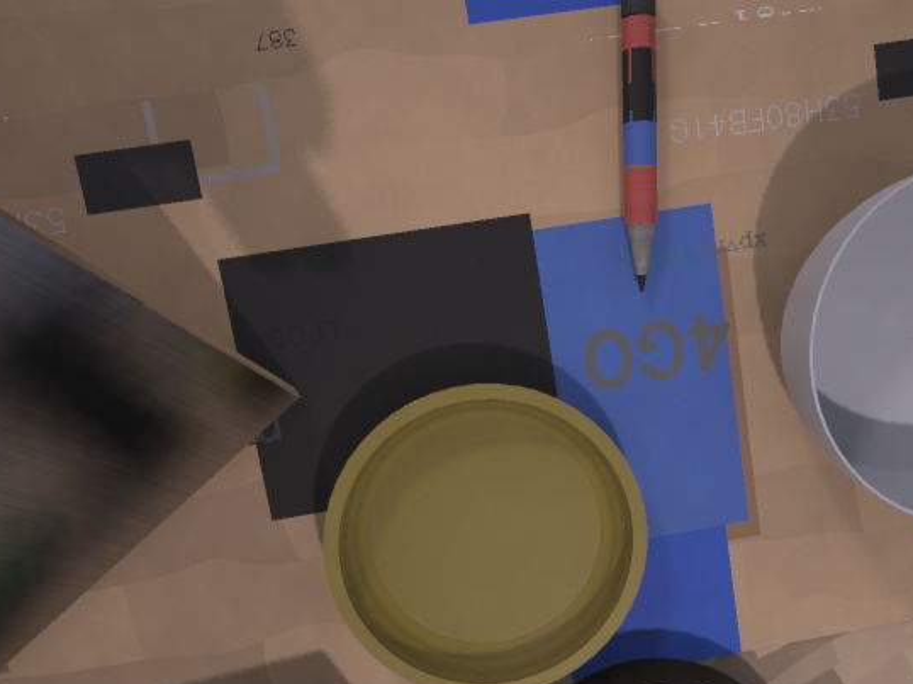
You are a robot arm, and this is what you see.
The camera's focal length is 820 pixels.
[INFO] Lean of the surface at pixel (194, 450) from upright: 37°
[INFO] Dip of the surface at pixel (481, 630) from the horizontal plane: 0°
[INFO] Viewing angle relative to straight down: 3°
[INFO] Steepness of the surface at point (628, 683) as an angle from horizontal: 90°
